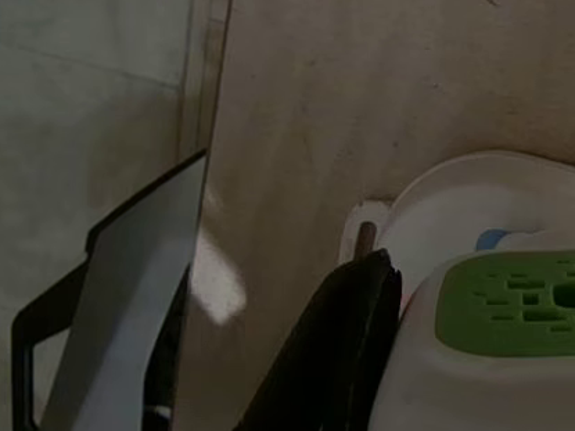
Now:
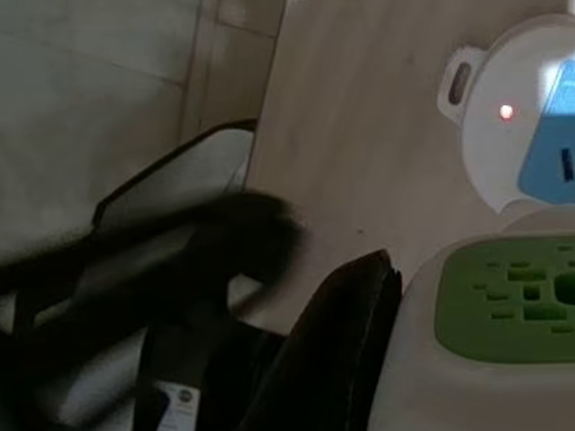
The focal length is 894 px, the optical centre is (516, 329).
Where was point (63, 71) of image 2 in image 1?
[52, 77]
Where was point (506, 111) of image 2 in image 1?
hidden
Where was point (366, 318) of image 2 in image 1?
on the gripper
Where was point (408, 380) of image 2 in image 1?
on the gripper
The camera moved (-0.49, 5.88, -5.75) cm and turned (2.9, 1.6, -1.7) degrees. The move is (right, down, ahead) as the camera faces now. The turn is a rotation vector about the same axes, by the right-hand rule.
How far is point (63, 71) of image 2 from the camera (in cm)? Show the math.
Match in image 1: (52, 77)
Lens distortion: small
With the camera's turn undone = (52, 77) rotated by (-2.9, -1.6, 1.7) degrees = (33, 108)
Shift in y = 108 - 71 = 37 px
Pixels from centre = 108 - 329 = -221 px
Depth = (focal length * move down - pixels from centre * move ahead) / shift = (894 * 5.88 - (-221) * (-5.75)) / 37 = (5256.72 - 1270.75) / 37 = 3985.97 / 37 = 107.7 cm
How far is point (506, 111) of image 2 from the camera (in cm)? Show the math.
Match in image 1: hidden, so can't triangulate
Depth by eye ~ 22.5 cm
